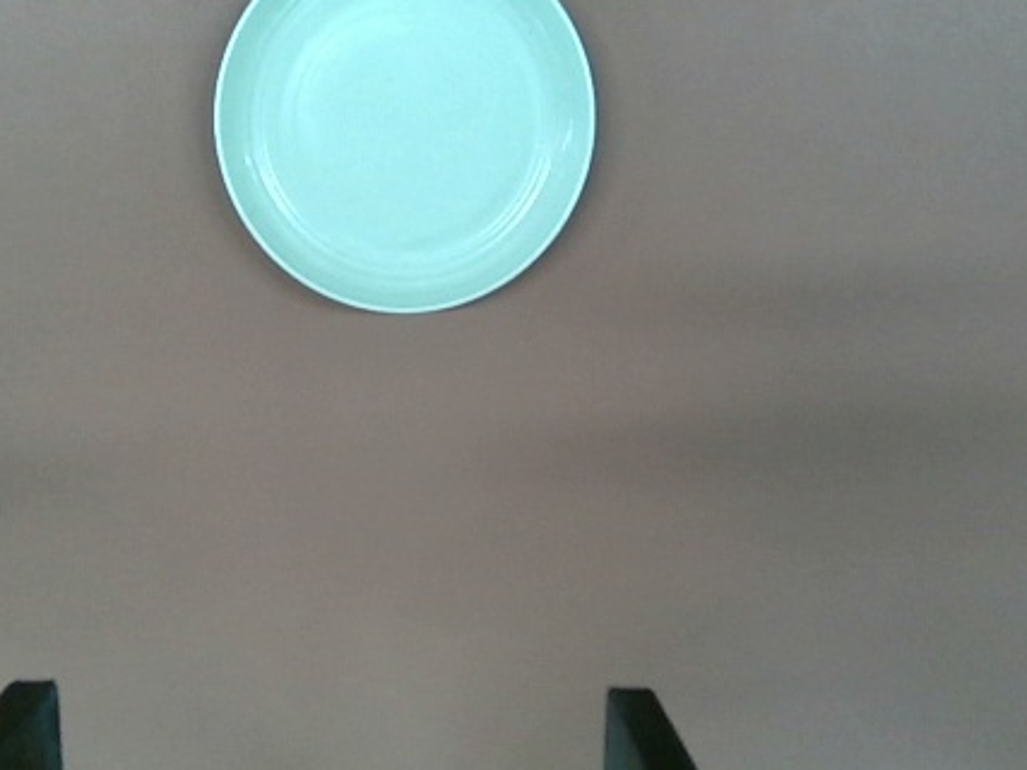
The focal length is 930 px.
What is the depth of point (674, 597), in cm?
58.8
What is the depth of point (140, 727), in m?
0.622
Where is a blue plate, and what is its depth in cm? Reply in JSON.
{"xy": [405, 90], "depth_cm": 49.8}
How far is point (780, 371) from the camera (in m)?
0.544
